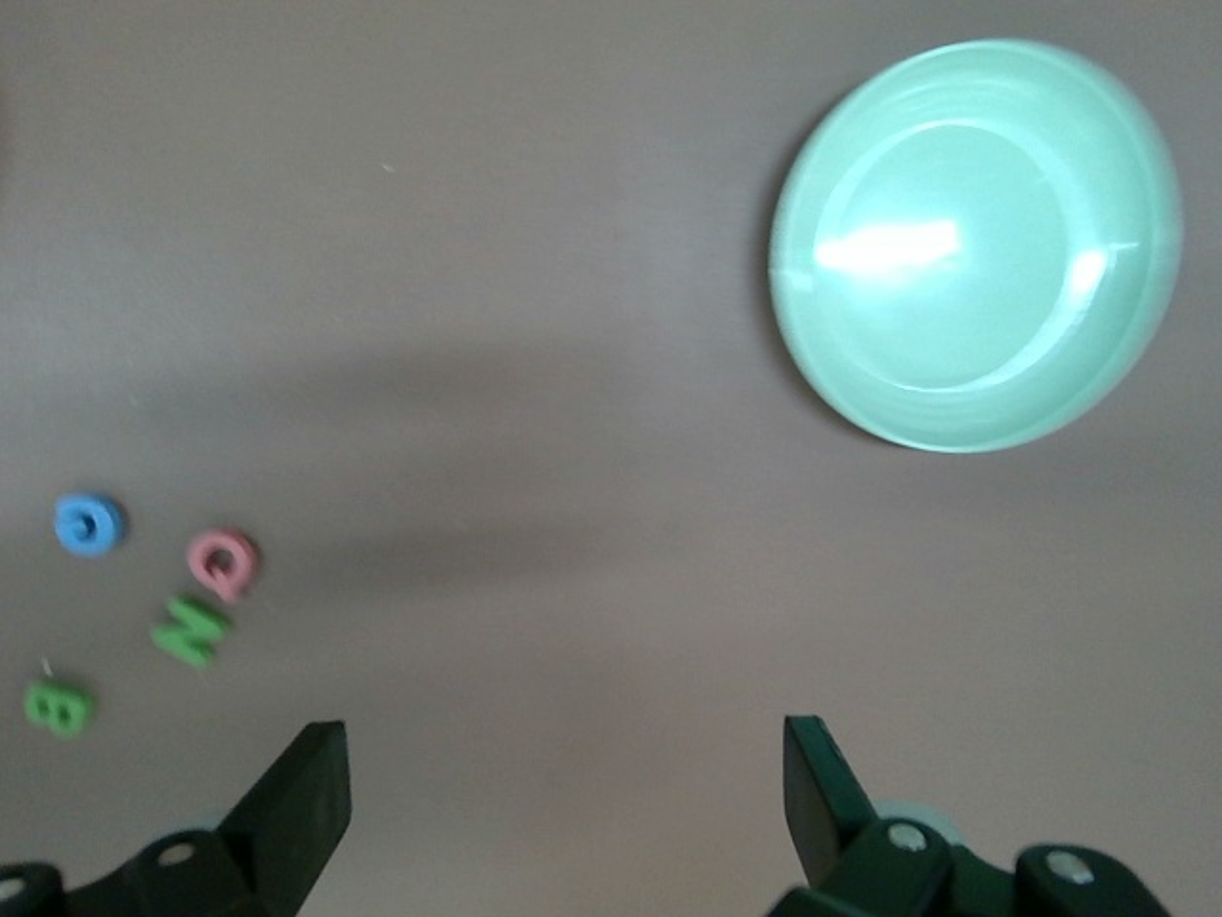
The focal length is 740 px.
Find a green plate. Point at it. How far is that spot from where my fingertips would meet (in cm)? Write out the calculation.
Where the fingertips would meet: pixel (566, 730), depth ≈ 16.4 cm
Green plate: pixel (976, 245), depth ≈ 38.4 cm
Forward = object depth − fingertip depth = 38.4 − 16.4 = 22.0 cm
Right of the fingertips ≈ 20.0 cm
Down from the fingertips ≈ -17.3 cm
Straight-line distance = √(forward² + right² + down²) = √(22.0² + 20.0² + (-17.3)²) = 34.4 cm
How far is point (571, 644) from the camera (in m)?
0.424
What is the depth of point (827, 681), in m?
0.433
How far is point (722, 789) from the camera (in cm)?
44.4
